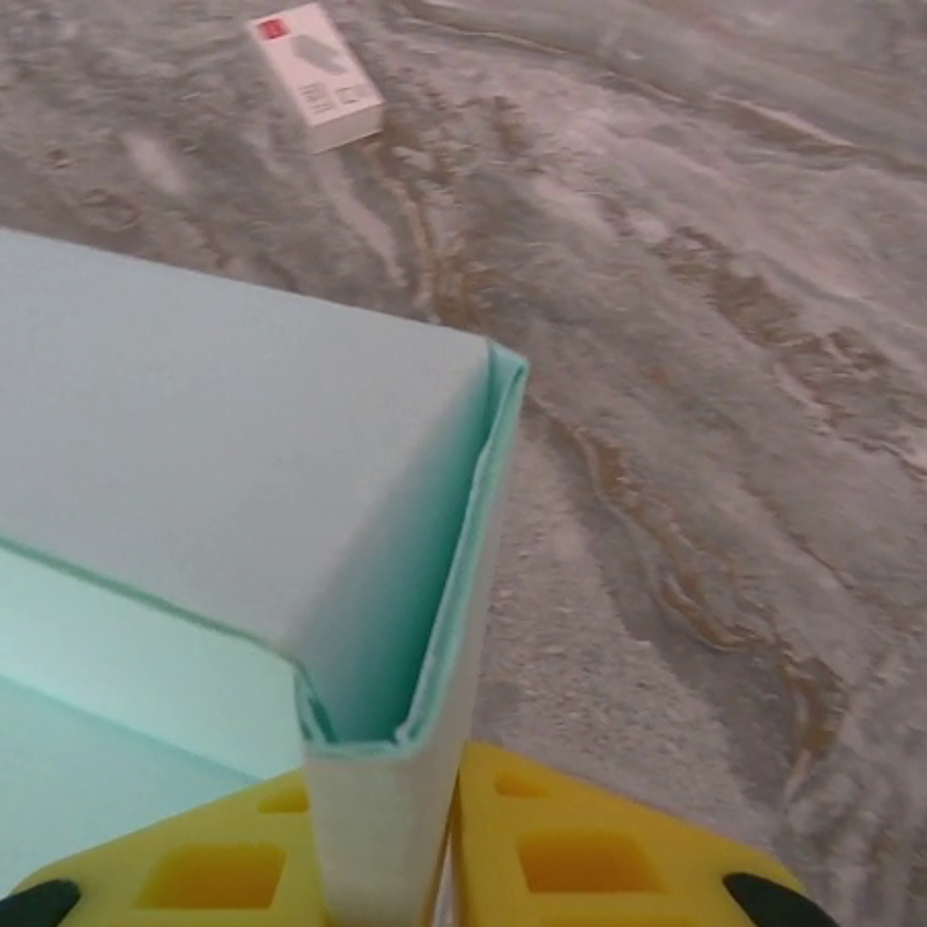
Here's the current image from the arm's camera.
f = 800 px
If the gripper's fingertips can go 19cm, is the small white carton at (317,72) close enough to reach in a straight line? True or false?
False
Is the small white carton at (317,72) located up or down from the paper box at (113,540), as seen in the picture?
up
Should the robot move its gripper left or right to line up with the paper box at (113,540)?
left
Would you say the paper box at (113,540) is farther from the viewer than the small white carton at (317,72), or closer to the viewer?
closer
